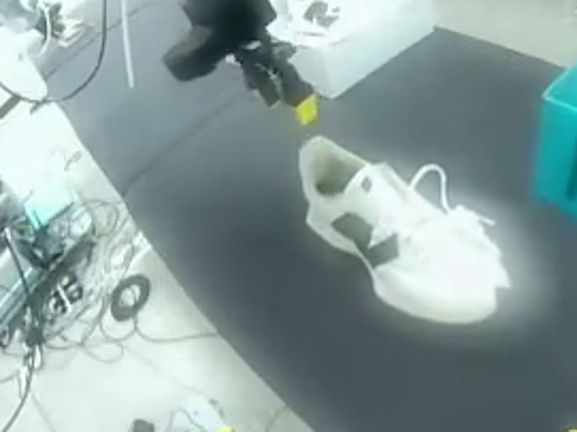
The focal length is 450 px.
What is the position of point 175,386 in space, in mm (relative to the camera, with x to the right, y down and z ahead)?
(-403, 547, 1407)

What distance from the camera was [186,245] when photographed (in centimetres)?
66.2

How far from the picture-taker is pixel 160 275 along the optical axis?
174.6 cm

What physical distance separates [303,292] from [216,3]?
0.341m

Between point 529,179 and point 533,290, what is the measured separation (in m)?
0.173

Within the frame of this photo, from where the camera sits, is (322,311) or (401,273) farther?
(322,311)

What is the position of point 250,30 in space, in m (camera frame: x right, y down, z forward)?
(-0.045, -0.176, 0.407)

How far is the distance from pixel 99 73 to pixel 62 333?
109.3cm

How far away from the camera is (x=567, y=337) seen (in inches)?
15.30

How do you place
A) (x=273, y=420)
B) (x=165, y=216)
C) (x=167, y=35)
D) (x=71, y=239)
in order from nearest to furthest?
(x=165, y=216), (x=273, y=420), (x=167, y=35), (x=71, y=239)

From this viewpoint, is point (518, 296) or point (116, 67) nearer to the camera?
point (518, 296)

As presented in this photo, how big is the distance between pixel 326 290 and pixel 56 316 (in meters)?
1.743

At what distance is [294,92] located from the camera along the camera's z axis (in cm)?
44.4

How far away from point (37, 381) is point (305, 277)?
67.16 inches

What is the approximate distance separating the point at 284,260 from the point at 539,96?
1.584 feet

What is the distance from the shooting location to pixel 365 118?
2.348 ft

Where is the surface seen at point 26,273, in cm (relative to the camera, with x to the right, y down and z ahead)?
(-125.2, 21.2, 184.4)

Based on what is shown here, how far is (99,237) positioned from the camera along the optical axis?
6.753ft

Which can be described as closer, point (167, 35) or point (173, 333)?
point (167, 35)

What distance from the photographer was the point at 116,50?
4.708 feet

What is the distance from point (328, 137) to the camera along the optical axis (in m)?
0.713

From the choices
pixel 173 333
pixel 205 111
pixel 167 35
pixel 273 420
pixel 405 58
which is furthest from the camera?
pixel 173 333

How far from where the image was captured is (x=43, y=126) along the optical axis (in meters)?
3.343
